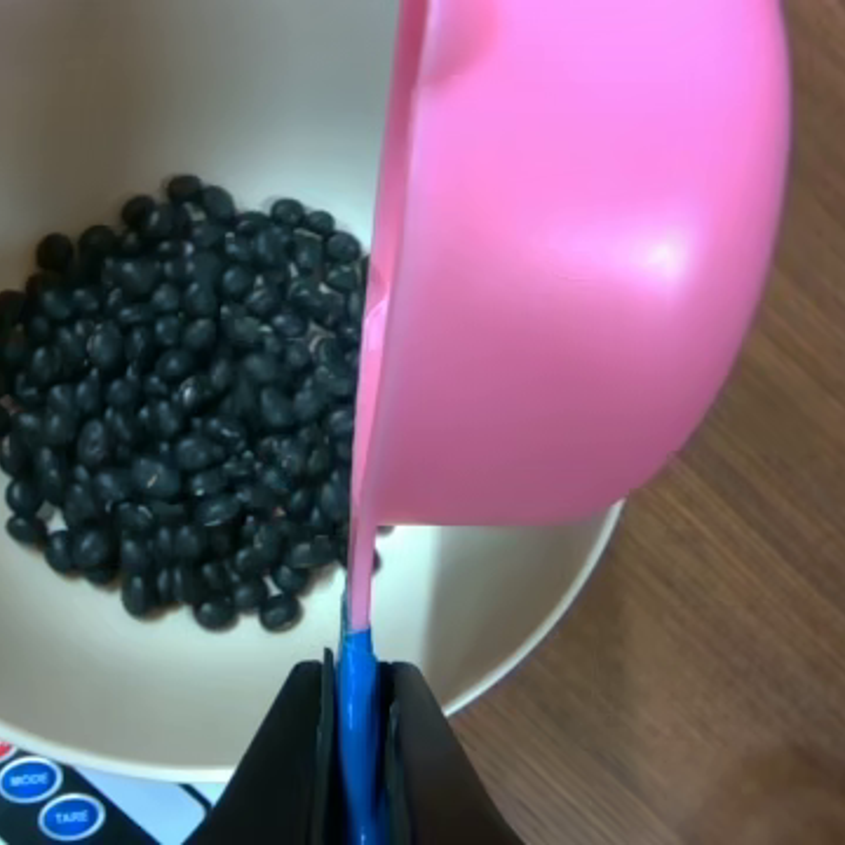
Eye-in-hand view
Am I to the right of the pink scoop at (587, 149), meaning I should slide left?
No
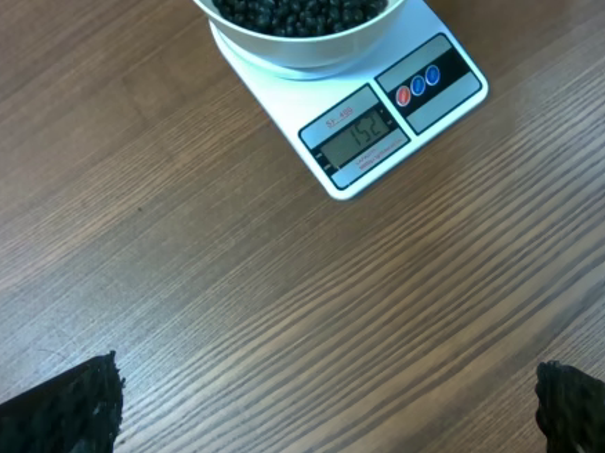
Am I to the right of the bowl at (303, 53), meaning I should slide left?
Yes
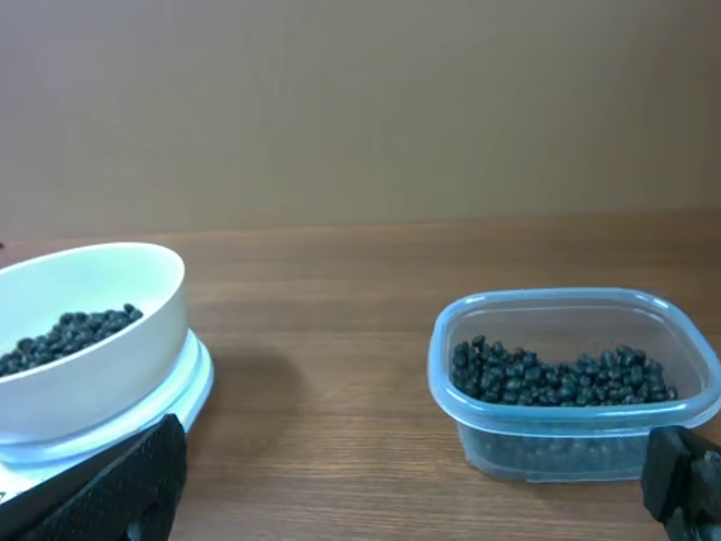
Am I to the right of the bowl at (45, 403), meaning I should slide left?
Yes
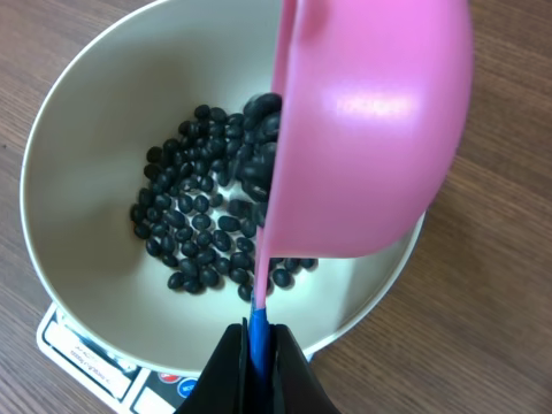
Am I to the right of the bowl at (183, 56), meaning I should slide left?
Yes
